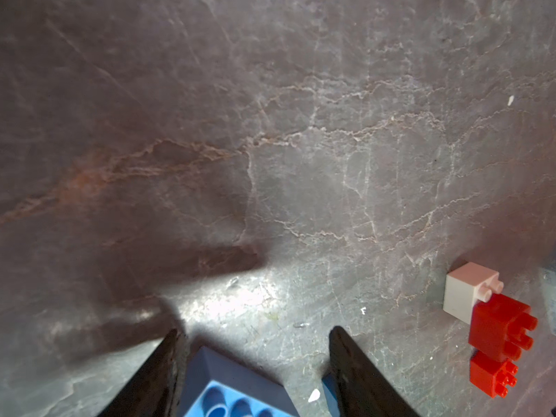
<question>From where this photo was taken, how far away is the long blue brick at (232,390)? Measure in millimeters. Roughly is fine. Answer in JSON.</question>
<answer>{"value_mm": 99}</answer>
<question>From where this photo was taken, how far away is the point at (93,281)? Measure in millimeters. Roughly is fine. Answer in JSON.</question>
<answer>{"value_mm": 81}</answer>
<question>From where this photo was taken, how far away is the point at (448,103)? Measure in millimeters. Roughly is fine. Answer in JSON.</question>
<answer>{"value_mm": 156}</answer>
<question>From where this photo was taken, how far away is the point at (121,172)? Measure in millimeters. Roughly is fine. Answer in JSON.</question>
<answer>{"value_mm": 78}</answer>
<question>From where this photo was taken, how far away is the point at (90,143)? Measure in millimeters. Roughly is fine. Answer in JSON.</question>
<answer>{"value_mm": 73}</answer>
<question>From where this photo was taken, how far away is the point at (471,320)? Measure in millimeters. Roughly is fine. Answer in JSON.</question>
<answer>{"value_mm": 191}</answer>
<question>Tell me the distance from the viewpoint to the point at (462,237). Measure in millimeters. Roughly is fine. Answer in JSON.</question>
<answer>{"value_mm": 199}</answer>
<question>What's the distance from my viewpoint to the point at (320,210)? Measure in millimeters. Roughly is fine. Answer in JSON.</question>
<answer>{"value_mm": 125}</answer>
